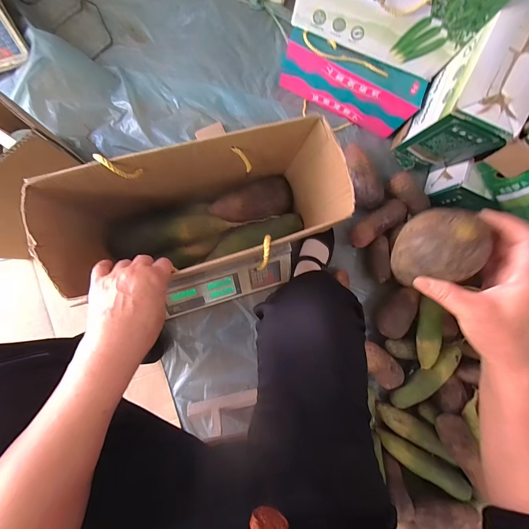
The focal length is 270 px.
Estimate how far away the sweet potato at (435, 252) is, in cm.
26.3
